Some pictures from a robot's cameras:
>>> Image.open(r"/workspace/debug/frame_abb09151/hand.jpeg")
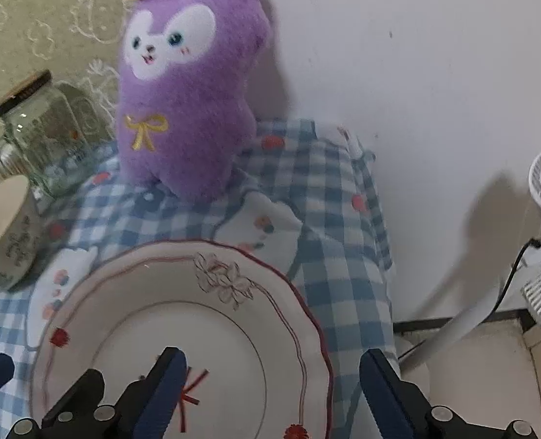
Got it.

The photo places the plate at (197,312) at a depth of 17.4 cm.
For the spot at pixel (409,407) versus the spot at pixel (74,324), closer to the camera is the spot at pixel (409,407).
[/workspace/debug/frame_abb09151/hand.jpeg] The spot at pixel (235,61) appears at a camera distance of 19.7 cm.
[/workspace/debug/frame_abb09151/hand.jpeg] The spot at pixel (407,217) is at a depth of 45.9 cm.
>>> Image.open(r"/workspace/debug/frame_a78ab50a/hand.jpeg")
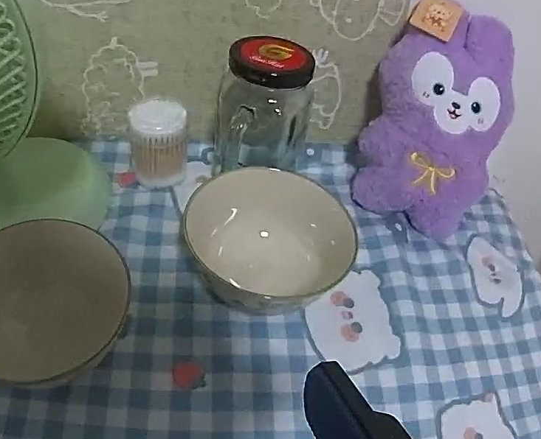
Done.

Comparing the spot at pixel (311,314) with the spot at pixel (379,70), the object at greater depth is the spot at pixel (379,70).
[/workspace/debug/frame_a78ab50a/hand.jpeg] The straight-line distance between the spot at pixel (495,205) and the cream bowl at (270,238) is 30.5 cm.
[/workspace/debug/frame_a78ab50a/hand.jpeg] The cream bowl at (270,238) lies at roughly 37.0 cm from the camera.
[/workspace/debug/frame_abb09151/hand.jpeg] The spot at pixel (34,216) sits 20.3 cm from the camera.
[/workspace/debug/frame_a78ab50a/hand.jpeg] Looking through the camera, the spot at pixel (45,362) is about 25.7 cm away.
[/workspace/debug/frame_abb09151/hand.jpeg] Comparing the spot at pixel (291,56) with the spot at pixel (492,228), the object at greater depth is the spot at pixel (492,228).
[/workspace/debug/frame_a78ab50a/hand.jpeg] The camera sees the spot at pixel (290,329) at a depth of 35.1 cm.
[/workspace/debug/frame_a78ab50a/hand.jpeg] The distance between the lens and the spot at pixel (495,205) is 49.9 cm.
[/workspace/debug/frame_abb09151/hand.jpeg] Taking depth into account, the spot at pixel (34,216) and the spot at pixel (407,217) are 50.0 cm apart.
